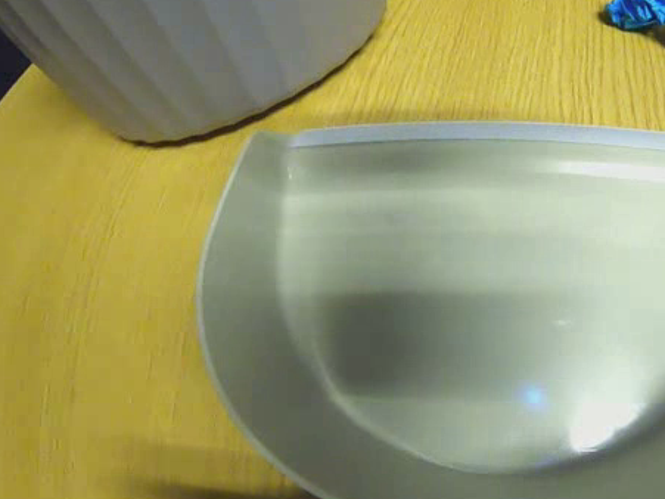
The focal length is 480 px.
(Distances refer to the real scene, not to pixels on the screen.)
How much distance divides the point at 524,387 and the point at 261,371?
0.083 meters

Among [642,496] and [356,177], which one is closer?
[642,496]

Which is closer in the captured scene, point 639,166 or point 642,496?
point 642,496

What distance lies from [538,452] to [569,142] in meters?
0.119

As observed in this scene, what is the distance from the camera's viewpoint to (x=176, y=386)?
0.175 m

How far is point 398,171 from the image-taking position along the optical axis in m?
0.170

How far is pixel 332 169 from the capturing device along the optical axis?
0.177 meters

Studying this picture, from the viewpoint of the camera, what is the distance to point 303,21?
0.174 m

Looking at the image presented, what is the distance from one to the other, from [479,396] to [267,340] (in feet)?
0.236

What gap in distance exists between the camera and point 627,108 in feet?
0.591

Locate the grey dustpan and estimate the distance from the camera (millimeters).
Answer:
[513, 291], 144 millimeters

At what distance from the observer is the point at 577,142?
5.70 inches

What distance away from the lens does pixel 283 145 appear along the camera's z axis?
182mm

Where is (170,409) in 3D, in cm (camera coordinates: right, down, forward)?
(-6.9, 6.5, 17.2)

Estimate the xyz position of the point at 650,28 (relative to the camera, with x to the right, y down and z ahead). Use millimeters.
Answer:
(163, -159, 204)

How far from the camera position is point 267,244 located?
0.566 ft

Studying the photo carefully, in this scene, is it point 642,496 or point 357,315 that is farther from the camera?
point 357,315

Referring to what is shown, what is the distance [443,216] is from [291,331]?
6.9cm
